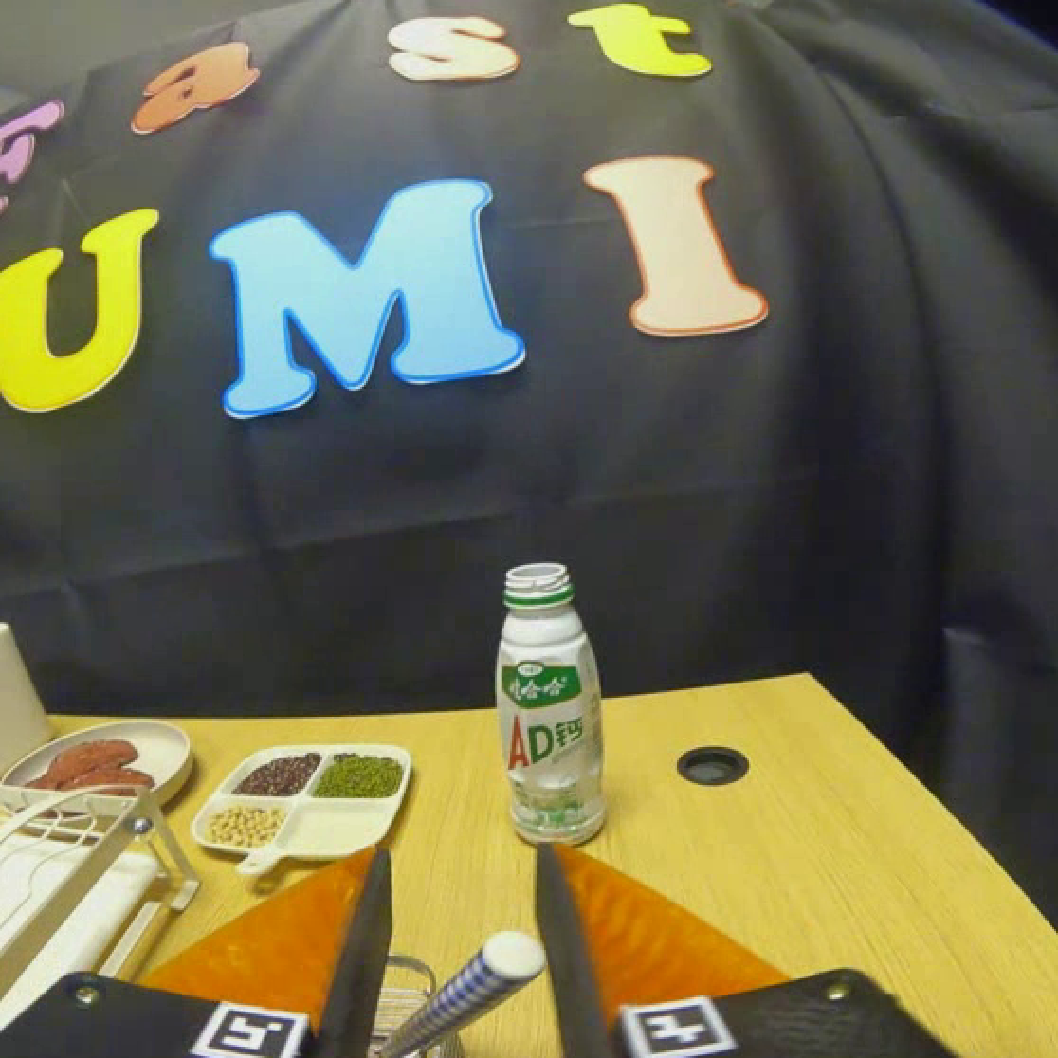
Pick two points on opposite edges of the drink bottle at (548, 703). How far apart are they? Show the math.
Actual size: about 5.9 cm
Edge pixels: (497, 707), (600, 701)
Apparent size = sqrt((600 - 497)^2 + (707 - 701)^2) = 103 px
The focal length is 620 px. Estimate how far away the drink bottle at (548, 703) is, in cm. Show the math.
Distance from the camera = focal length * actual size / apparent size = 620 * 5.9 / 103 = 35.5 cm
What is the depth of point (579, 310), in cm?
61.5
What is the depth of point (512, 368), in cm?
64.0
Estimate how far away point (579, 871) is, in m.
0.123
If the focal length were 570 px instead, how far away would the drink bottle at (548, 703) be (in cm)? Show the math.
Distance from the camera = focal length * actual size / apparent size = 570 * 5.9 / 103 = 32.7 cm
